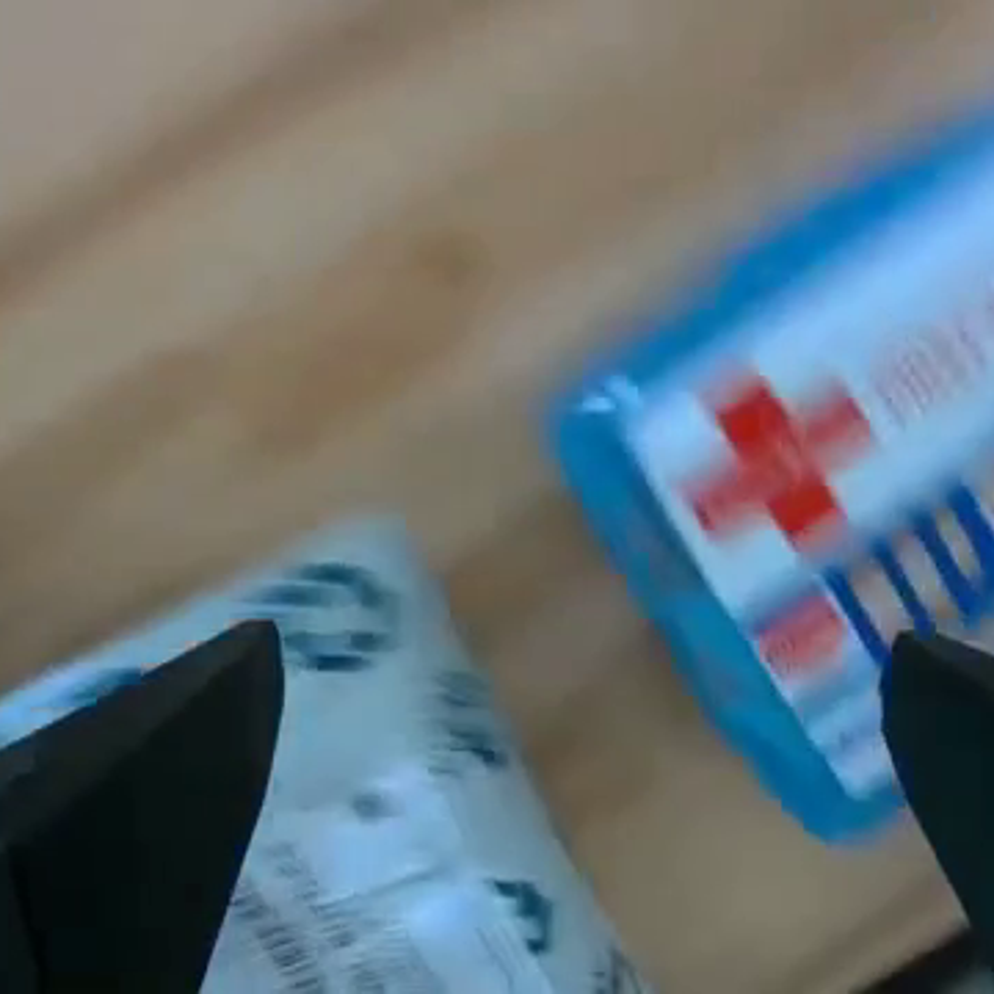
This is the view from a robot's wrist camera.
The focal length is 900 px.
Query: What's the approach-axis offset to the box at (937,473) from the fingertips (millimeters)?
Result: 103
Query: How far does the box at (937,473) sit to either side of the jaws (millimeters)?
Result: right: 92
